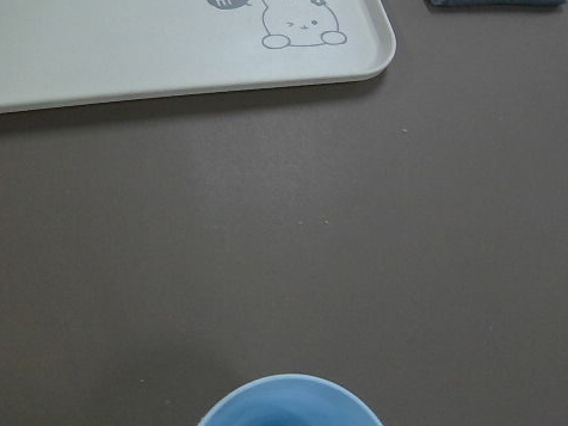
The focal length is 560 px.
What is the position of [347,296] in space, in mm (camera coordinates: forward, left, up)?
(302, -35, -46)

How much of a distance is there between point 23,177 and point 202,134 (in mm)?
99

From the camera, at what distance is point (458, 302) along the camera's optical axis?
313 millimetres

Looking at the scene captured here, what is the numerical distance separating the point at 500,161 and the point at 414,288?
0.116 metres

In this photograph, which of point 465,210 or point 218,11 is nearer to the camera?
point 465,210

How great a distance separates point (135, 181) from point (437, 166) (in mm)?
185

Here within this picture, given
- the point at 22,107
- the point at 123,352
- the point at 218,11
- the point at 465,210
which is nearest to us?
the point at 123,352

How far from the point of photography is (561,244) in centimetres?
34.4

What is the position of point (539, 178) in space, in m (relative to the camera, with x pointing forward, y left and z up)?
(0.364, -0.170, 0.023)

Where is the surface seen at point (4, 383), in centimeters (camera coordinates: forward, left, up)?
(25.3, 12.6, -7.7)

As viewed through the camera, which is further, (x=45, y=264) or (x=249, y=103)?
(x=249, y=103)

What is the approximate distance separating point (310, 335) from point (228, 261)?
59 millimetres

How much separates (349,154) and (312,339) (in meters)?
0.119

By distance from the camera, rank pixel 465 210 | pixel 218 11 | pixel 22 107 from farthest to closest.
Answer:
pixel 218 11
pixel 465 210
pixel 22 107

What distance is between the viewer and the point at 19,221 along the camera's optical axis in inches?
11.29

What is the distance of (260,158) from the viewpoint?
33.0cm

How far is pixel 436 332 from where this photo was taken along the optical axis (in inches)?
11.92

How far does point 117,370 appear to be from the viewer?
0.264 meters

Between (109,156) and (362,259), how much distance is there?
0.500ft

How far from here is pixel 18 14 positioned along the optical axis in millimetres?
340

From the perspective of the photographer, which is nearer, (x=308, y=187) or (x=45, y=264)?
(x=45, y=264)

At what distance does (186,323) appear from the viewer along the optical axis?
0.280 meters

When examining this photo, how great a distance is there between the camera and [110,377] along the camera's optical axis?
0.860 ft
